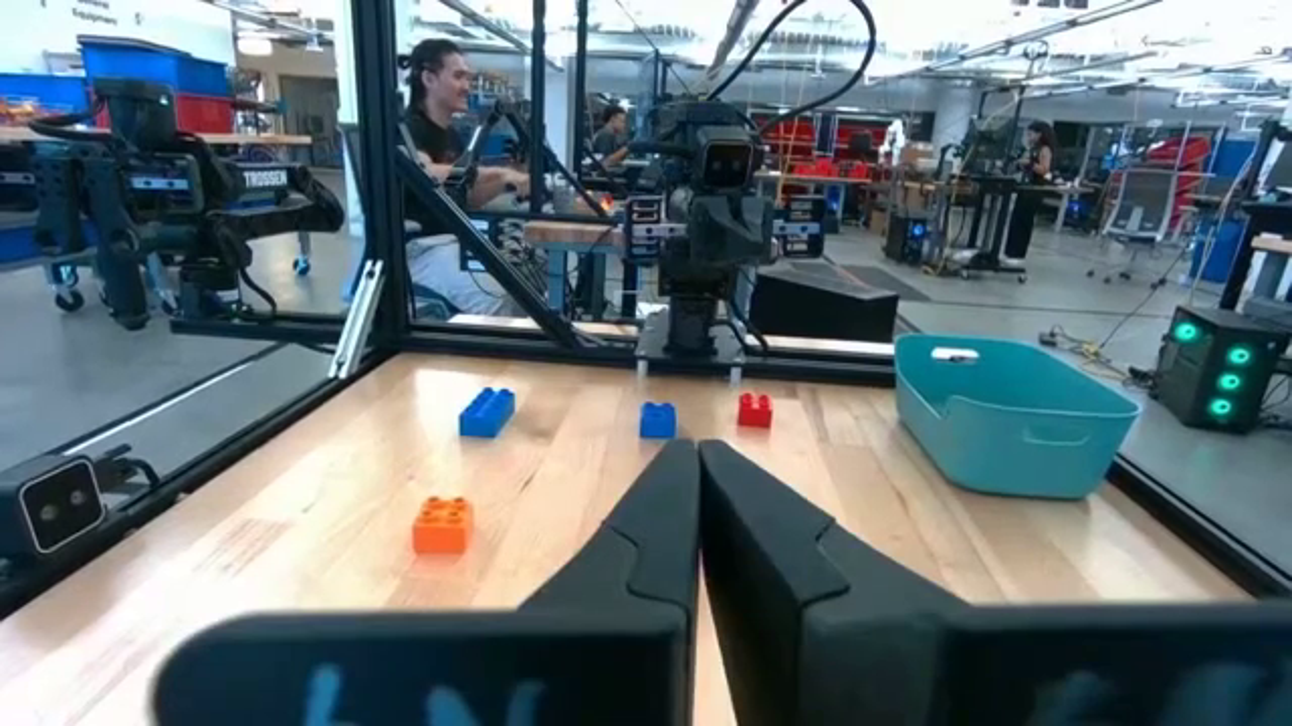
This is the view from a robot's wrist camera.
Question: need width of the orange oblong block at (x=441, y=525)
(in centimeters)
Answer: Maybe 3.6 centimeters.

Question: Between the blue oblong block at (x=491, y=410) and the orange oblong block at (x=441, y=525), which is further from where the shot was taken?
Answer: Farther: the blue oblong block

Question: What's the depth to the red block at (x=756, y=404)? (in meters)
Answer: It's about 0.638 meters away.

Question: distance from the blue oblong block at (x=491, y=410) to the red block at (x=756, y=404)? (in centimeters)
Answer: Roughly 25.1 centimeters in a straight line.

